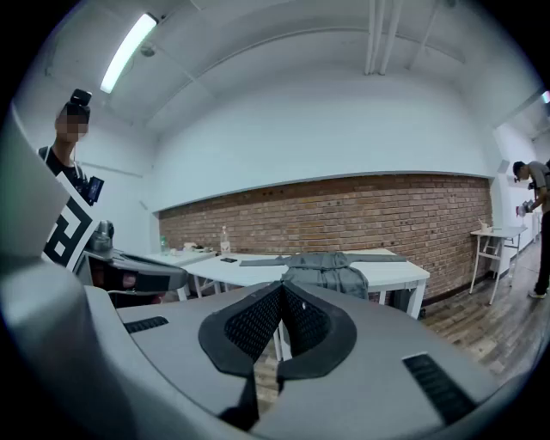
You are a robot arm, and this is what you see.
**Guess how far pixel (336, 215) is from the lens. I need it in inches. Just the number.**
44.8

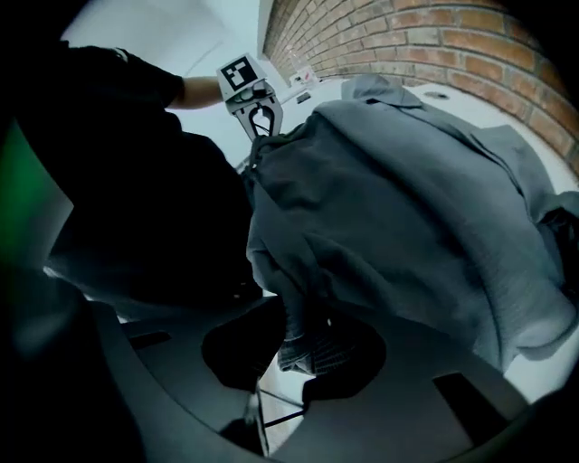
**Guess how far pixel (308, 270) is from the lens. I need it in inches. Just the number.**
4.4

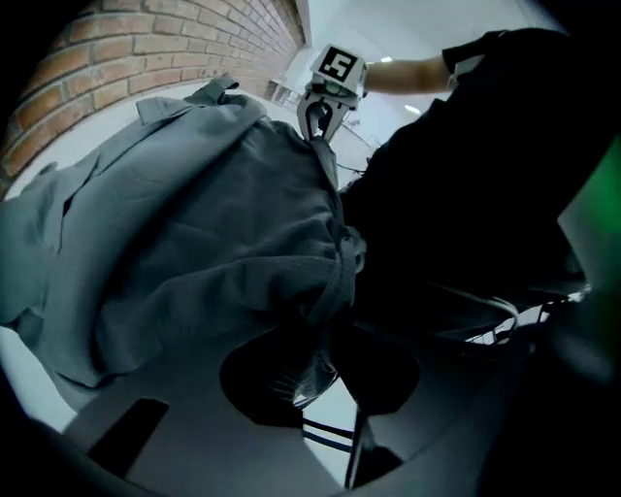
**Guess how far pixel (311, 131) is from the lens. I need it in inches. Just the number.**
10.0

